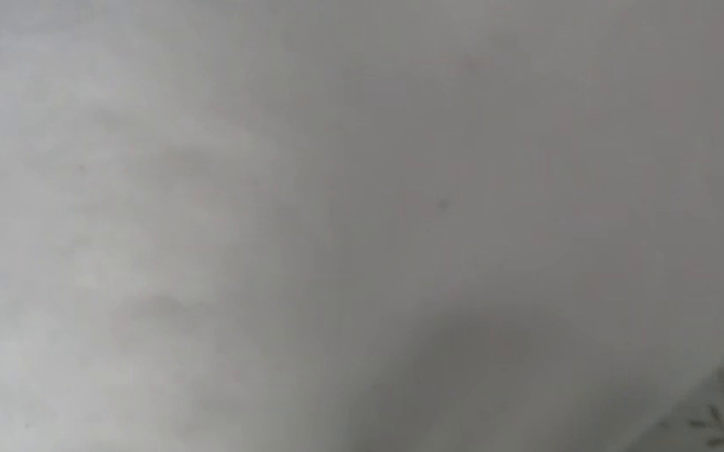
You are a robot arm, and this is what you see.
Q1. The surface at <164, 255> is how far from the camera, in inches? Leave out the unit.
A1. 3.4

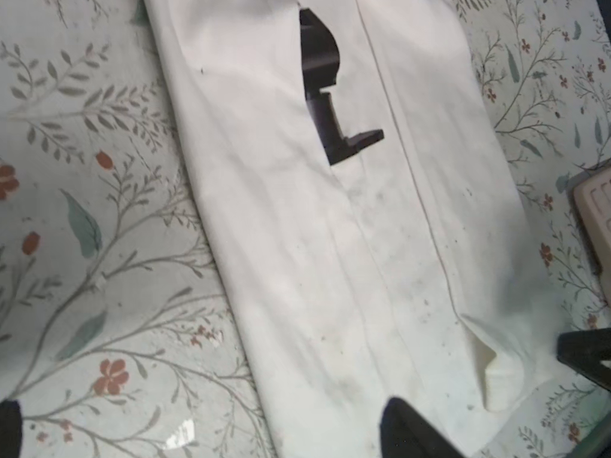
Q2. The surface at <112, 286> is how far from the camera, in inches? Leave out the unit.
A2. 6.8

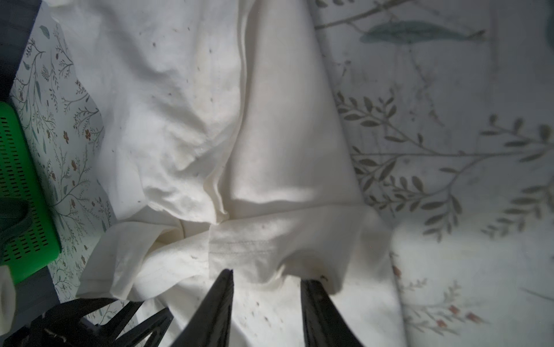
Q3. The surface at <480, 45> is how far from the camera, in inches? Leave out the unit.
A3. 2.9

